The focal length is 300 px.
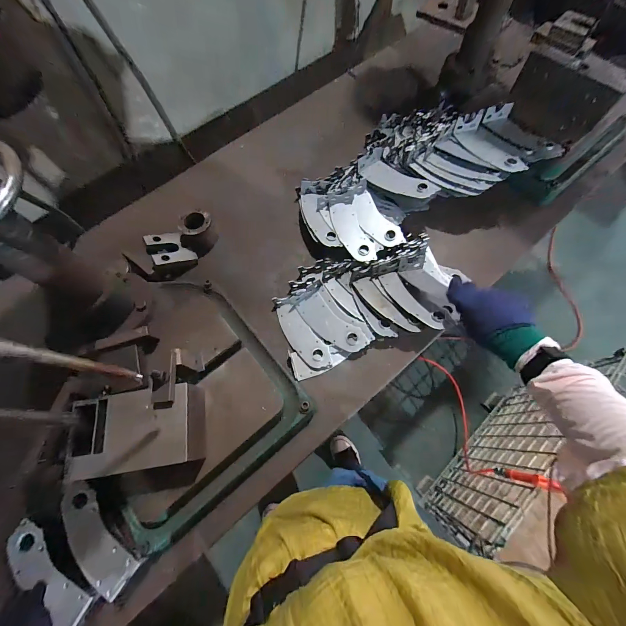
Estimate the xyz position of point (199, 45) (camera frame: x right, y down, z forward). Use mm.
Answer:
(-379, -892, 1002)

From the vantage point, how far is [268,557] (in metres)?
0.331

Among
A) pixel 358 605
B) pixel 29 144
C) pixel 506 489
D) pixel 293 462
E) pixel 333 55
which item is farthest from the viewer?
pixel 333 55

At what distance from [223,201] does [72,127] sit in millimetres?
594

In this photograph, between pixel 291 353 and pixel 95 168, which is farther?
pixel 95 168

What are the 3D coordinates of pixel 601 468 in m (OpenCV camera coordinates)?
(0.283, 0.152, 0.295)

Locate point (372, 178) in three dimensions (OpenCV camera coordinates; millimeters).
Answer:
(138, -311, 693)

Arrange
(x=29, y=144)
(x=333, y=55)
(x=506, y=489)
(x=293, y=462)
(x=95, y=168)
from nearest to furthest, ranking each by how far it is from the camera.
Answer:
(x=293, y=462) < (x=506, y=489) < (x=29, y=144) < (x=95, y=168) < (x=333, y=55)

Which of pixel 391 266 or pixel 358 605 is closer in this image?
pixel 358 605

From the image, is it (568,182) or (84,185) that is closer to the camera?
(568,182)

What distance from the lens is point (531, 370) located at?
407mm

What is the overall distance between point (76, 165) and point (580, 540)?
1.407 metres

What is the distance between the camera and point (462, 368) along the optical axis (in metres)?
1.294

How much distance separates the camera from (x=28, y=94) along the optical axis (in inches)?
16.26

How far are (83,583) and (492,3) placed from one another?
141.1 centimetres

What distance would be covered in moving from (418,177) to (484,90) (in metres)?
0.366

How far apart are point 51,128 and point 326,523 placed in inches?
49.11

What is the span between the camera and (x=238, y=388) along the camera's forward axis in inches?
21.75

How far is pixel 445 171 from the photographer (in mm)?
671

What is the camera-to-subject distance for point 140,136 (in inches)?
41.51

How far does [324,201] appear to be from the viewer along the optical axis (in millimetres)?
707

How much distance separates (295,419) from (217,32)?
1265 mm

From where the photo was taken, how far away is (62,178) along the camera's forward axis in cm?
99.1
